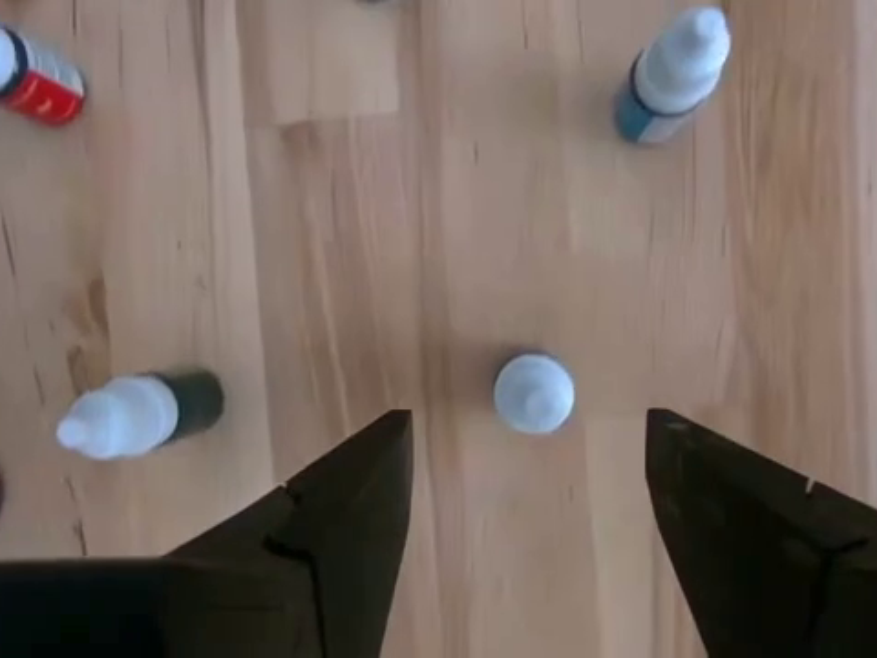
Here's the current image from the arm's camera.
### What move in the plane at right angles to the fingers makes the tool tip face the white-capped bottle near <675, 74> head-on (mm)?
right by 31 mm / up by 63 mm

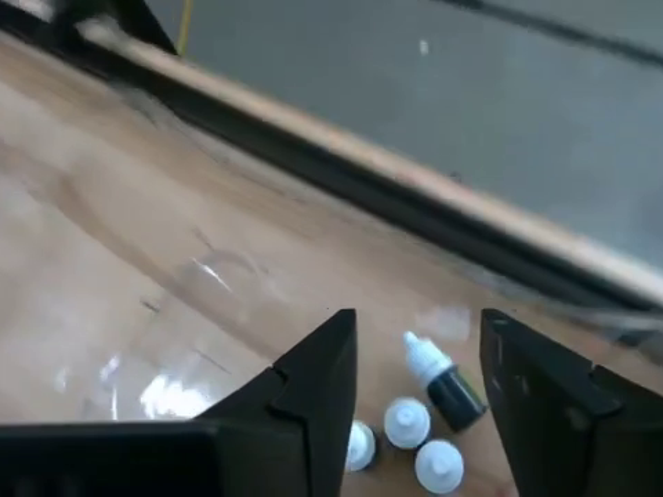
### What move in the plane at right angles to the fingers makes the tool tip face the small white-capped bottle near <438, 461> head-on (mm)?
right by 10 mm / down by 70 mm

